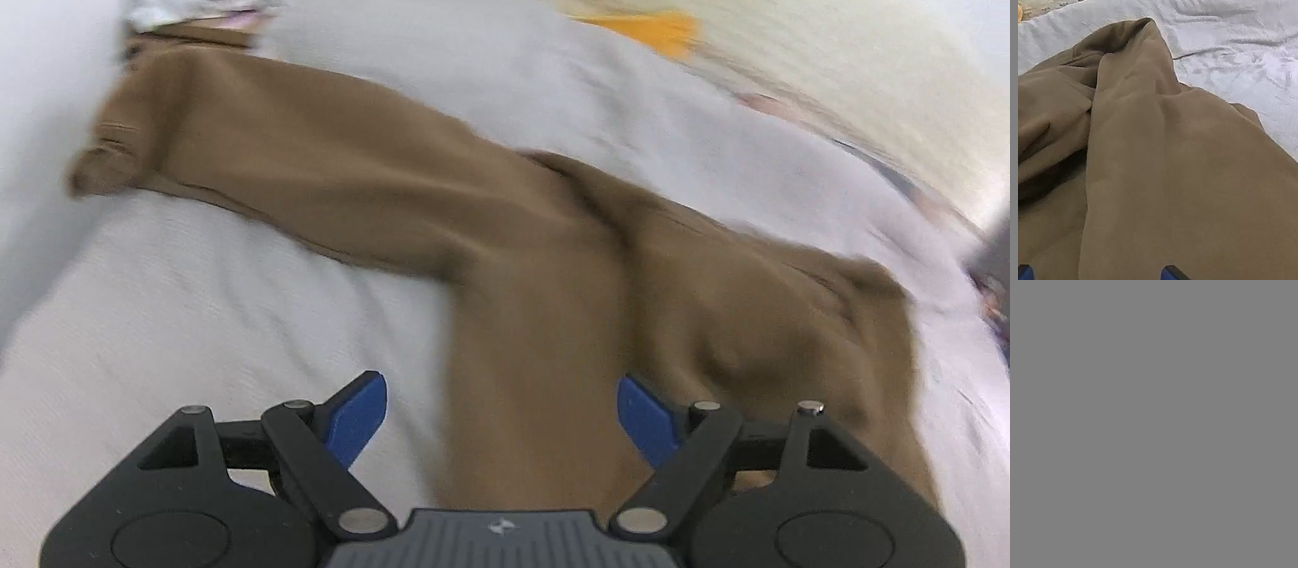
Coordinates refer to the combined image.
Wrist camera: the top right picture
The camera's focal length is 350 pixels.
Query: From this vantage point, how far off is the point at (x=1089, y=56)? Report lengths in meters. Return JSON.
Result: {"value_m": 0.463}
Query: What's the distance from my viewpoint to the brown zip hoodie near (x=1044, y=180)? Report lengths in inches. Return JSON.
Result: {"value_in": 12.2}
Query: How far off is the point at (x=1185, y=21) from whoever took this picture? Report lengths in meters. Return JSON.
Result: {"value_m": 0.780}
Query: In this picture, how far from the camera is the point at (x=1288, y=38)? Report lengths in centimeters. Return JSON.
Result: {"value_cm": 79.0}
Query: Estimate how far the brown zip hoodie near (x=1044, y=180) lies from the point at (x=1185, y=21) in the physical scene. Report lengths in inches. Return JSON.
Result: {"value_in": 23.4}
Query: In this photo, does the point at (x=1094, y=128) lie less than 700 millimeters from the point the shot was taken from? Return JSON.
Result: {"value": true}
